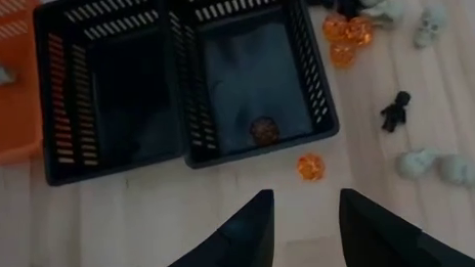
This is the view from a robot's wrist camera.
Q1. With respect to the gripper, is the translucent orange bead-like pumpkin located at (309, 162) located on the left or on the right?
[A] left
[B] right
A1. B

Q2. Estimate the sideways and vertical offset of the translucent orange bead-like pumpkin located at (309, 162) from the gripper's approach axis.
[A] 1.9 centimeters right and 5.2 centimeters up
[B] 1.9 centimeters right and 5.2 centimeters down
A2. B

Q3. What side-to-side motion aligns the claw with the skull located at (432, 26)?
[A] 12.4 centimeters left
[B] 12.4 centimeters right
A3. B

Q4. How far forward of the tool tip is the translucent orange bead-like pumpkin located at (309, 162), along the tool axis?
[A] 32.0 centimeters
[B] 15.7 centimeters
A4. B

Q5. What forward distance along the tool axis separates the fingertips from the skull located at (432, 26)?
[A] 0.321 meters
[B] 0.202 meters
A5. B

